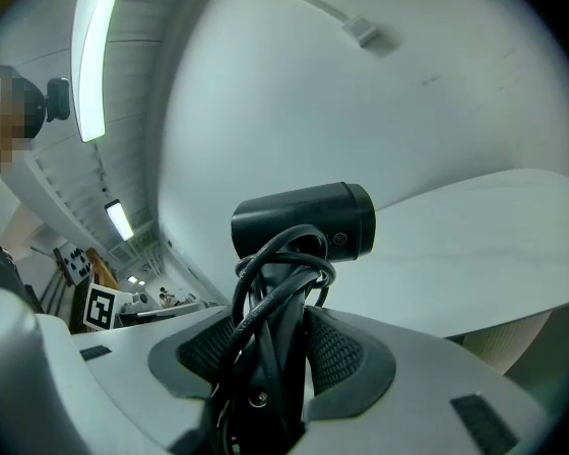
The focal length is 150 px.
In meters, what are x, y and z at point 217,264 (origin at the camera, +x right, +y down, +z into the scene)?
(-0.854, 0.477, 1.826)

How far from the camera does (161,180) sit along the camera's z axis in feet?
4.877

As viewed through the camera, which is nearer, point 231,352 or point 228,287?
point 231,352

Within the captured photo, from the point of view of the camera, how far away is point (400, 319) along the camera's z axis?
0.215 meters

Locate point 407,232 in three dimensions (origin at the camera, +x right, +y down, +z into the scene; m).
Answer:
(0.358, 0.010, 0.383)

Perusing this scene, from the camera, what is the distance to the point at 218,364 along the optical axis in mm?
72

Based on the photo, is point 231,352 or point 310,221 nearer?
point 231,352

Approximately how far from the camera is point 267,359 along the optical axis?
7.2 cm

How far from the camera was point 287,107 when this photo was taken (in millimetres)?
552

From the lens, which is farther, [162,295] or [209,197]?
[162,295]

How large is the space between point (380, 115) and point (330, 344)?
65.0 cm

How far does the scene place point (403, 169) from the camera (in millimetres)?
473

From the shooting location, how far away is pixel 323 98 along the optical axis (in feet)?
1.559

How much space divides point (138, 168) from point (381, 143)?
2.595 metres

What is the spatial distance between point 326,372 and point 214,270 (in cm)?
227.3

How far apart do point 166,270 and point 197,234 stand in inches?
172.22

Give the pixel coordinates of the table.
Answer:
[496,242]

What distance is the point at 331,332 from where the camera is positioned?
0.074 meters
